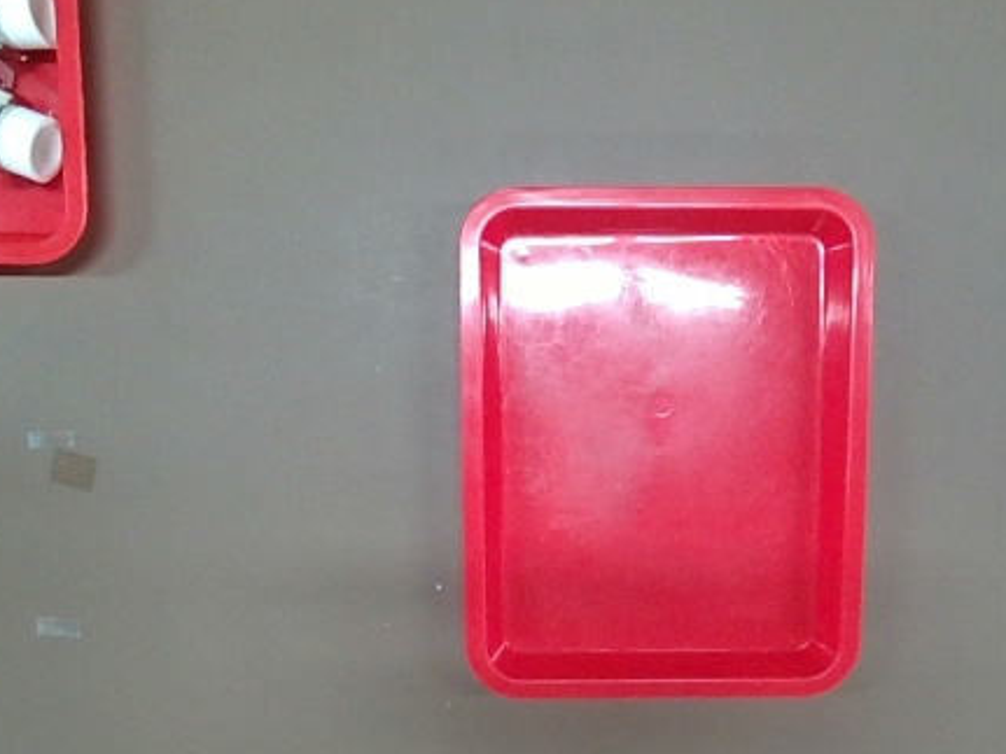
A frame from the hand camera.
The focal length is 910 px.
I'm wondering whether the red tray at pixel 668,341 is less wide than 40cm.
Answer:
Yep.
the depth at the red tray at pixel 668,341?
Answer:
60.9cm.
